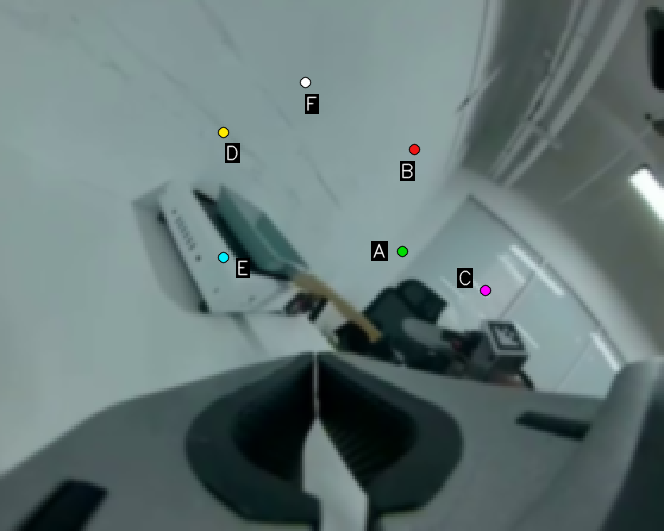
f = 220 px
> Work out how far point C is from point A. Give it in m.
approximately 0.98 m
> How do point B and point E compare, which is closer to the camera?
point E
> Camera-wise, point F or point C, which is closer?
point F
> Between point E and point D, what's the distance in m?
approximately 0.25 m
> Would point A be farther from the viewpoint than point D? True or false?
true
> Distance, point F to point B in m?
approximately 0.84 m
